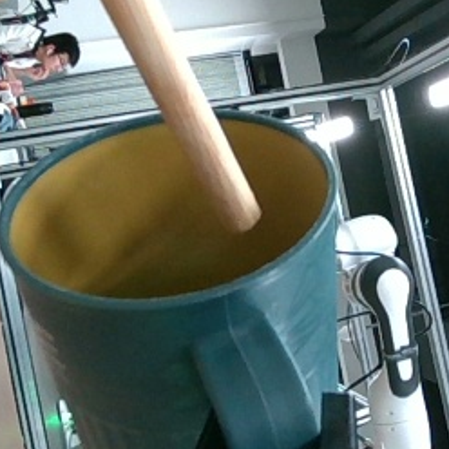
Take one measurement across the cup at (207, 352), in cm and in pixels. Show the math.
Real span ≈ 5.9 cm
Endpoints: (46, 352), (335, 352)
Apparent span = 335 − 46 = 289 px
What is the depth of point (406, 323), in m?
1.299
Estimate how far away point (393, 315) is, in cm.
128.5
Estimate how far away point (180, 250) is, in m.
0.179
